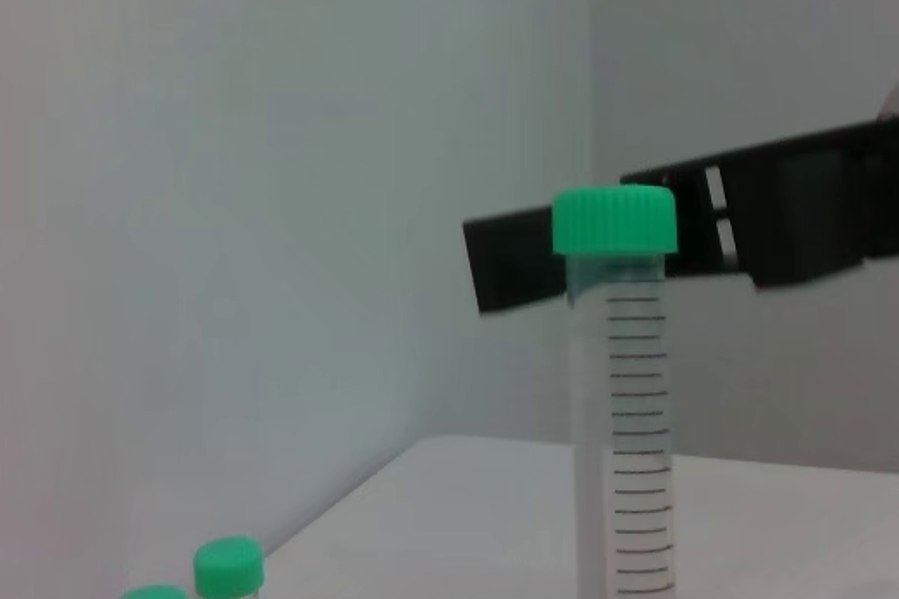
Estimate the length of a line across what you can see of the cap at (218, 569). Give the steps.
True size ≈ 2.1 cm
Opposite edges: (193, 571), (262, 566)
Apparent size = √((262 - 193)² + (571 - 566)²) = 69 px
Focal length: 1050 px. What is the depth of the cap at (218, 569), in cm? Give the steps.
Distance = focal length × true size / apparent size = 1050 × 2.1 / 69 = 32.0 cm
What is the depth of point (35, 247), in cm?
44.0
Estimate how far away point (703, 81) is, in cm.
93.0
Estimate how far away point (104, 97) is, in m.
0.471
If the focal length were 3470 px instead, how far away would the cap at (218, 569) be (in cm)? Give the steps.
Distance = focal length × true size / apparent size = 3470 × 2.1 / 69 = 105.6 cm
